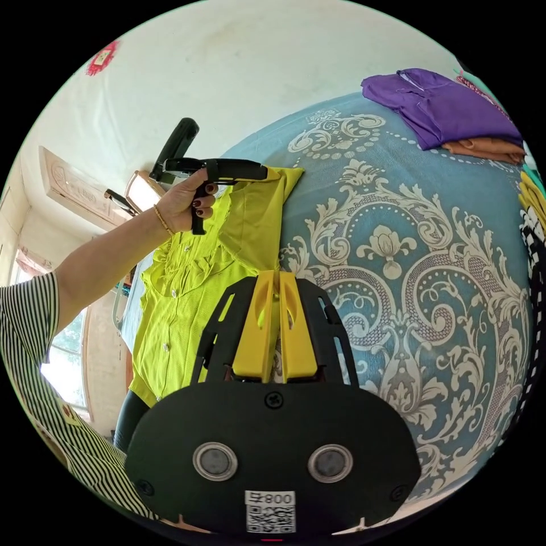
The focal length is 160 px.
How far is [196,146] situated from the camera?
749 mm

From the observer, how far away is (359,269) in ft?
0.63

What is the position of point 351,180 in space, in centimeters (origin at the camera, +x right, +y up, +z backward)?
(14.5, 18.0, -24.4)

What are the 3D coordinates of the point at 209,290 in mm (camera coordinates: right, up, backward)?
(-151, -33, -356)

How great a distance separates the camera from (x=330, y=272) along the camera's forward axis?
215mm

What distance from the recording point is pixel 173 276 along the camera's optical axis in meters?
0.52

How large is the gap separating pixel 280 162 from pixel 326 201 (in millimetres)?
265

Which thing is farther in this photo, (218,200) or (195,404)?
(218,200)

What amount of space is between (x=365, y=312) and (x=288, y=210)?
0.772ft

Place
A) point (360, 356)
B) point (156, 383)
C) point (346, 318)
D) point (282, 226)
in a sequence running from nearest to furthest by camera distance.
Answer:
point (360, 356)
point (346, 318)
point (282, 226)
point (156, 383)

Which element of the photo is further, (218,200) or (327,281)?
(218,200)

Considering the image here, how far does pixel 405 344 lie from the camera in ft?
0.43

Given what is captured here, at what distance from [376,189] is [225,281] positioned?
33.9 cm

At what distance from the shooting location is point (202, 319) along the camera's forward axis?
0.33 meters

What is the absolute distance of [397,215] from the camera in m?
0.18

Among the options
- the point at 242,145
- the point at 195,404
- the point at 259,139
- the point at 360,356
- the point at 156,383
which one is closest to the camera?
the point at 195,404

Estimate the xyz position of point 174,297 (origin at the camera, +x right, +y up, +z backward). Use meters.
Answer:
(-0.328, -0.066, -0.463)

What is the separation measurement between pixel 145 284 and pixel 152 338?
1.466 feet

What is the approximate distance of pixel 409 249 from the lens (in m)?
0.16

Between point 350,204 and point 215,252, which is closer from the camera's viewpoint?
point 350,204

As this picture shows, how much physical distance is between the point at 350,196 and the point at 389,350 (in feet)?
0.78

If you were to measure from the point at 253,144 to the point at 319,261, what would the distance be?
71.2 cm

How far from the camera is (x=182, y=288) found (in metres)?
0.43
